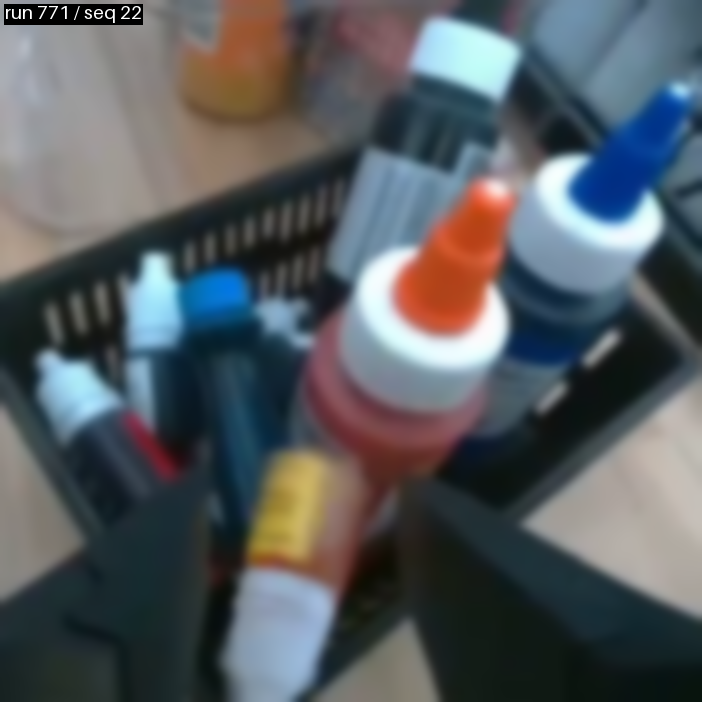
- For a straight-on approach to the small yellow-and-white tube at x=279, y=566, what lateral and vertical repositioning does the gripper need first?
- 1 centimetre to the left; 2 centimetres down.
